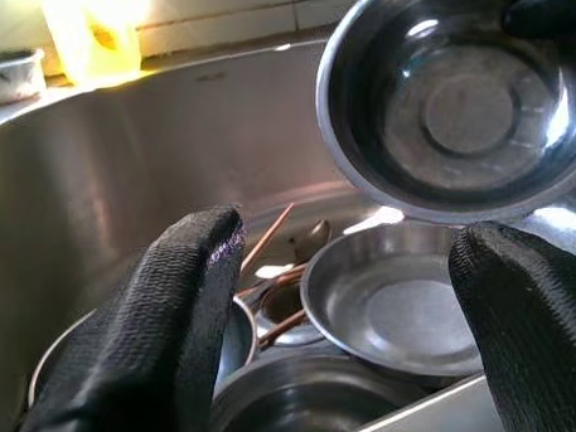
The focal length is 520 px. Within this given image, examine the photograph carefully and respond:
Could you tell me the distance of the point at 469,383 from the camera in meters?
0.121

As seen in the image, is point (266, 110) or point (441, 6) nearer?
point (441, 6)

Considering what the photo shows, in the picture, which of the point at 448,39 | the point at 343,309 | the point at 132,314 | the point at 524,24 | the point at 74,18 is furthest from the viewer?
the point at 74,18

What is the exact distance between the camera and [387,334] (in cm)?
35.4

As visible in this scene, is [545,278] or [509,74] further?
[509,74]

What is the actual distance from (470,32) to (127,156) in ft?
1.146

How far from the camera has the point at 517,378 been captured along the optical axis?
0.246 ft

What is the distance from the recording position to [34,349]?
381 millimetres

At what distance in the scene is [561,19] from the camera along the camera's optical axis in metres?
0.237

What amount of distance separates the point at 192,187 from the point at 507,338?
497mm

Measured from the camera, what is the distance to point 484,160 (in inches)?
11.46

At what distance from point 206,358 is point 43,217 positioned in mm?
401

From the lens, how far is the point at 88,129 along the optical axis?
48.1 centimetres

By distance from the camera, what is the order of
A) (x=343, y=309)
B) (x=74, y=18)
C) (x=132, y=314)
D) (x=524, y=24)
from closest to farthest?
(x=132, y=314) → (x=524, y=24) → (x=343, y=309) → (x=74, y=18)

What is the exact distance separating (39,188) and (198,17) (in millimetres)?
260

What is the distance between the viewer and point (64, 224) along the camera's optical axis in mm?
450

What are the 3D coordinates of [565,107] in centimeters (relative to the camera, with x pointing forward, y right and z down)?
(27.6, 15.5, -6.1)

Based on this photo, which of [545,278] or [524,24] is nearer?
[545,278]

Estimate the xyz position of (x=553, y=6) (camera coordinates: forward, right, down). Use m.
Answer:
(0.236, 0.129, -0.101)

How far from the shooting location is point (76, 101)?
1.557 feet

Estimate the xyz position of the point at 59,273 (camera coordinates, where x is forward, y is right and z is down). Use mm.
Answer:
(438, -189, 48)

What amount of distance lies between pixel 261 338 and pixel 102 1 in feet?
1.105
